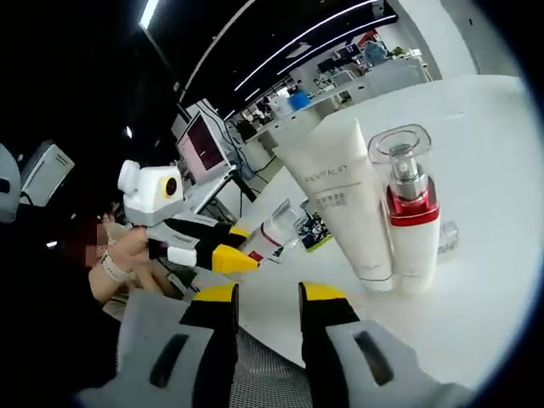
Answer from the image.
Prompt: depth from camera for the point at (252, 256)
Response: 184 millimeters, roughly.

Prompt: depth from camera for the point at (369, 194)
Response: 98 millimeters, roughly.

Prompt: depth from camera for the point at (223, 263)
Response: 172 millimeters, roughly.

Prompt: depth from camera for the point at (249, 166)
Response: 3677 millimeters, roughly.

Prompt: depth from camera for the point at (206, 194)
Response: 555 millimeters, roughly.

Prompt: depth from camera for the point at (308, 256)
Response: 281 millimeters, roughly.

